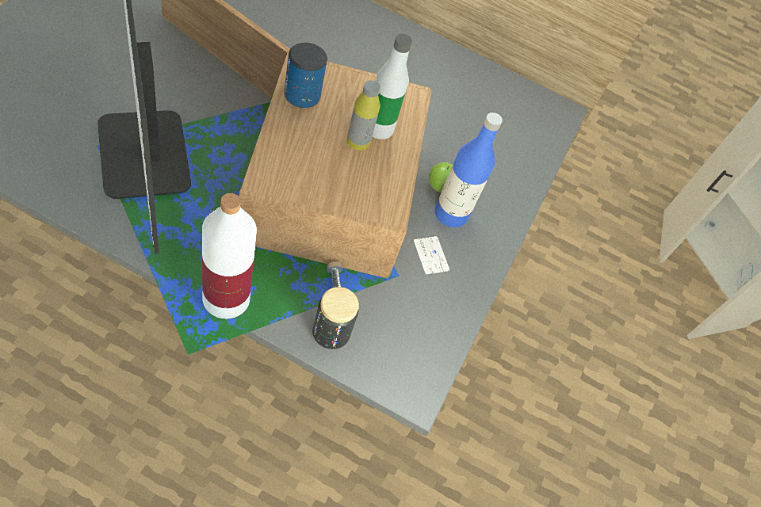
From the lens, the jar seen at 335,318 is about 1.3 m away.
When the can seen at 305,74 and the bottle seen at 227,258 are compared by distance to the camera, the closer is the bottle.
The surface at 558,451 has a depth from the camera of 2.4 m.
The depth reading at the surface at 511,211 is 1.7 m.
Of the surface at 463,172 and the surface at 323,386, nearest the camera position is the surface at 463,172.
